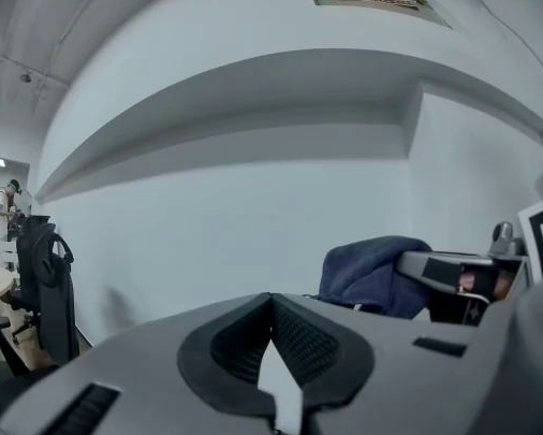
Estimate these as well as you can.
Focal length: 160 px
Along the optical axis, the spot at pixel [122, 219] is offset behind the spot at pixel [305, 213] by 152 mm.
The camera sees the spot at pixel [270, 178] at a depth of 379 mm.
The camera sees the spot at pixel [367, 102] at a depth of 313 mm.
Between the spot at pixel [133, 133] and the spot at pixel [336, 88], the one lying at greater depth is the spot at pixel [133, 133].
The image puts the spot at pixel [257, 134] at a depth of 386 mm.
